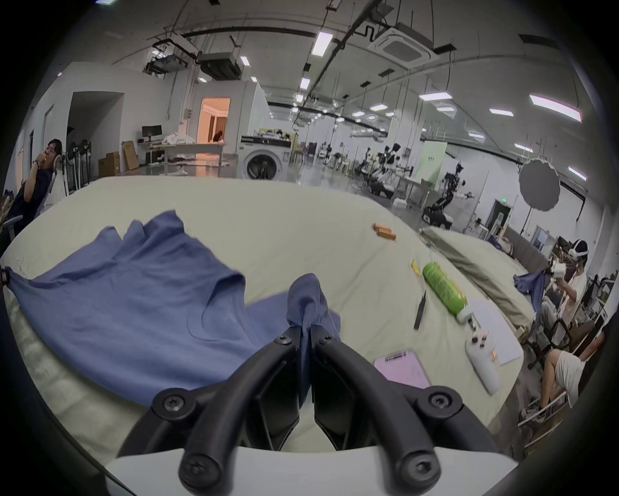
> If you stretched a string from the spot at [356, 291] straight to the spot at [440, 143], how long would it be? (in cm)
568.4 cm.
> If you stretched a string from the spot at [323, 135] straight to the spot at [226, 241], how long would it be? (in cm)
794.3 cm.
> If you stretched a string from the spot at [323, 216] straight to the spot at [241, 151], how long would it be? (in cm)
170.9 cm.
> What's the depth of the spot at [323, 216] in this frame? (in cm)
64.2 cm.
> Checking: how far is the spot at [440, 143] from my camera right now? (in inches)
143.9 in.
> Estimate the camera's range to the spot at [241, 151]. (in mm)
1787 mm.
